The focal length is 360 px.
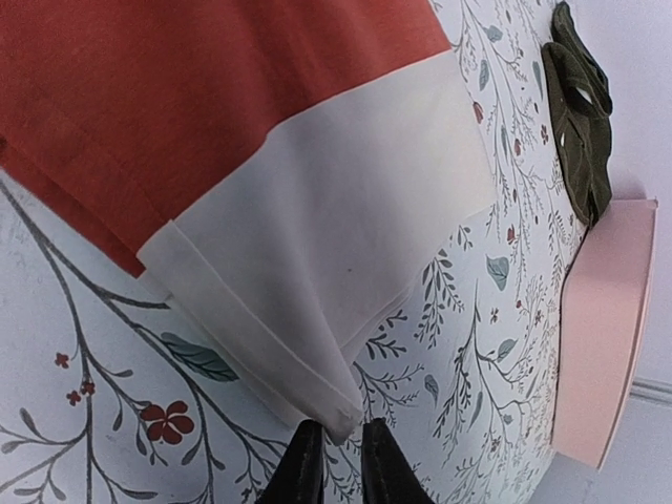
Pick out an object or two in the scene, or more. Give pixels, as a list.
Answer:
- white band [326, 221]

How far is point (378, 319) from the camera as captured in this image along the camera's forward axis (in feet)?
0.43

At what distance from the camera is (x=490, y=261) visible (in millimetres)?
184

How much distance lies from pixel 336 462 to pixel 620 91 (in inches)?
19.41

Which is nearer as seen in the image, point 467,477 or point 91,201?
point 91,201

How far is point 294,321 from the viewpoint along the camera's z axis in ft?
0.33

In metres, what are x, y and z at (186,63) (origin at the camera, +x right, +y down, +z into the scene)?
(-0.036, -0.044, 0.071)

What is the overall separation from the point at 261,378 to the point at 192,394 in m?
0.02

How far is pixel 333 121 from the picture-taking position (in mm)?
106

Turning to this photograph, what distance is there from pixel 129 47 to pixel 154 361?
0.254 feet

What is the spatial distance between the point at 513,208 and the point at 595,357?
0.668 ft

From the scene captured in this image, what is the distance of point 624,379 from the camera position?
0.813 feet

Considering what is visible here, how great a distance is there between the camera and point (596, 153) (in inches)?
12.87

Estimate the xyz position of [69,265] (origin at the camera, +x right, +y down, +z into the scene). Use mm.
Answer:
(-62, 4, 67)

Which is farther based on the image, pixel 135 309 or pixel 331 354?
pixel 331 354

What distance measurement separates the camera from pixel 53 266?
0.210 ft

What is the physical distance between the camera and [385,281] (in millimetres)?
130

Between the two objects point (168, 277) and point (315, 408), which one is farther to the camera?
point (315, 408)
